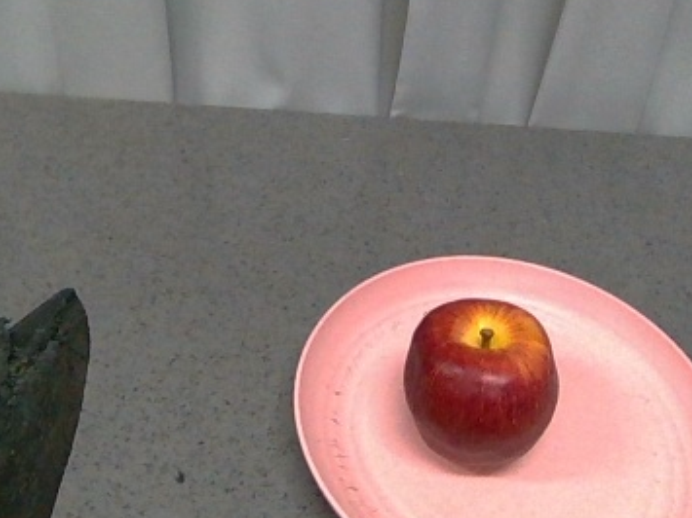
(1) In terms of real-world dimensions, which object is larger, the apple or the plate at <609, 517>?
Solution: plate
(2) right or left: where does the plate at <609, 517> have to go to get to the apple?
Solution: left
(3) Vertically in the frame, which direction is the plate at <609, 517> from the apple: down or up?
Solution: down
